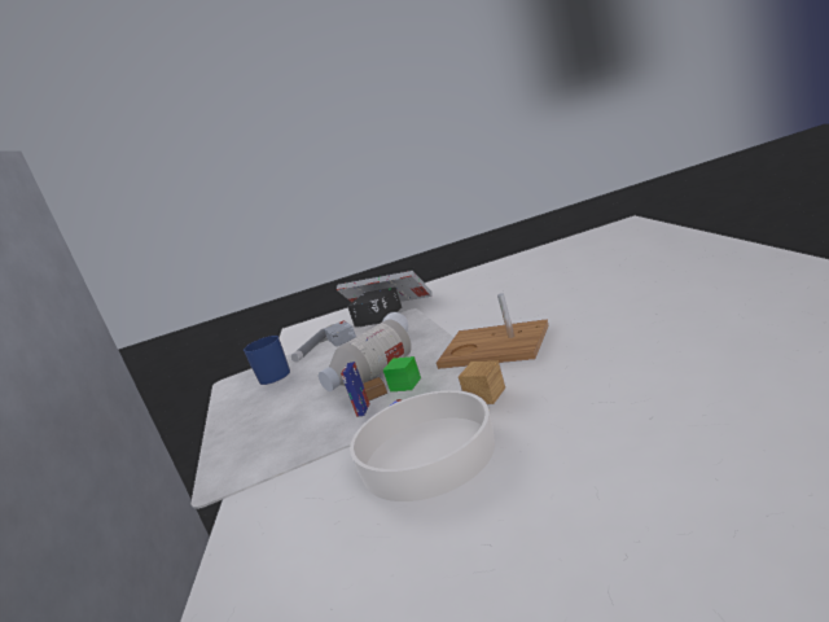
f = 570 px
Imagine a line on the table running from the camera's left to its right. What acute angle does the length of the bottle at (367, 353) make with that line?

44 deg.

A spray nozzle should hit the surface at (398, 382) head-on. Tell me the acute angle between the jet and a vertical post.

90 deg.

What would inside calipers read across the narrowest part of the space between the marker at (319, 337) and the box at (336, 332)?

9 millimetres.

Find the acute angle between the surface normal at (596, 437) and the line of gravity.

0 deg.

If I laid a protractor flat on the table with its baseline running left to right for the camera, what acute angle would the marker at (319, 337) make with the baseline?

70 deg.

